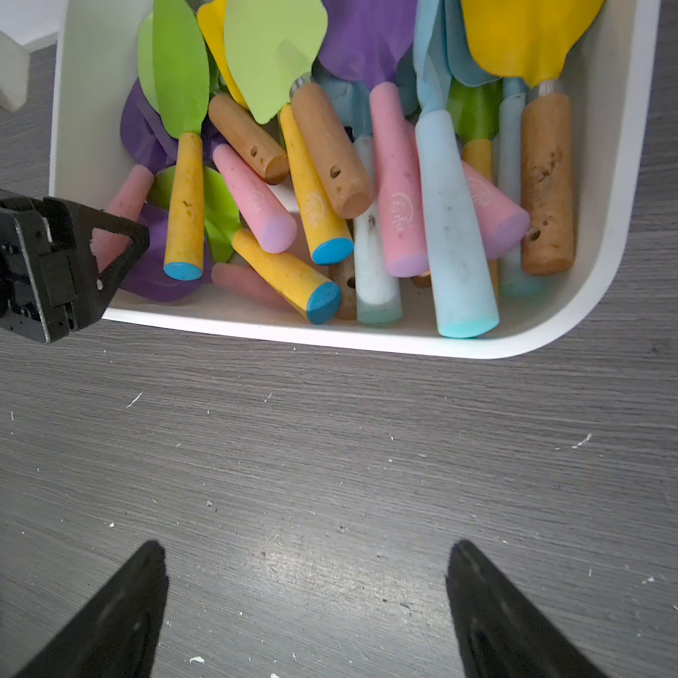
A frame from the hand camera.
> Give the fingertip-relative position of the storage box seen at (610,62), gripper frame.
Your fingertips get to the storage box if you move the hand 12.4 centimetres right, 11.5 centimetres up and 13.1 centimetres forward.
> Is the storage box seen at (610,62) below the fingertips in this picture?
No.
